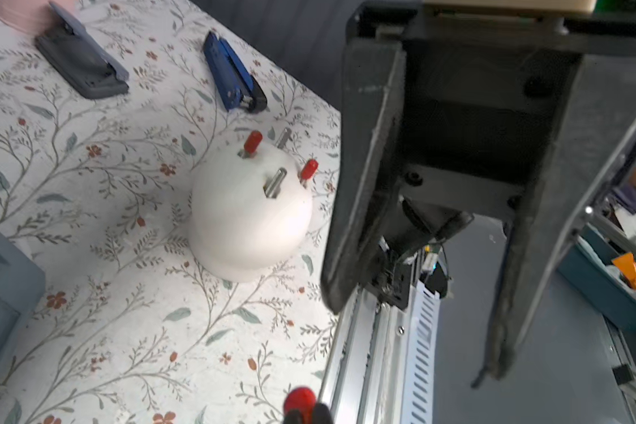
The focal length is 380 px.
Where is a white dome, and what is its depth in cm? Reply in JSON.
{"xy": [252, 220], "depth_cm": 32.8}
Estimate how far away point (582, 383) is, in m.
0.584
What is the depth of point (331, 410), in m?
0.366
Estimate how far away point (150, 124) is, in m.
0.468
